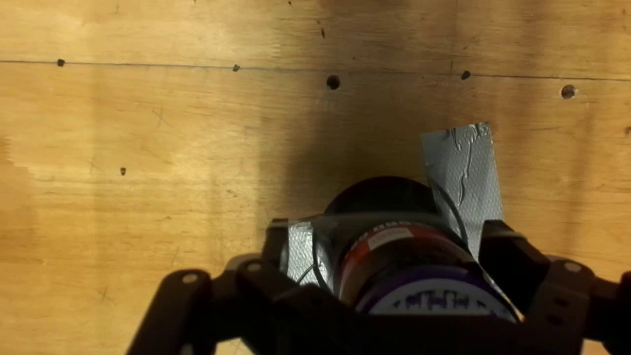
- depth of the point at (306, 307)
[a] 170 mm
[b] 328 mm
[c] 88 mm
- c
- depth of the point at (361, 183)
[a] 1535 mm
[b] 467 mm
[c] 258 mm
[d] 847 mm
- c
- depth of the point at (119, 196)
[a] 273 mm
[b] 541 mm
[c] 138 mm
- a
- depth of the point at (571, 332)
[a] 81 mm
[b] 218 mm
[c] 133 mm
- a
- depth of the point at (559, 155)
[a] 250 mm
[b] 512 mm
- a
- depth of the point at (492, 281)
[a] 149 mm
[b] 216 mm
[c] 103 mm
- a
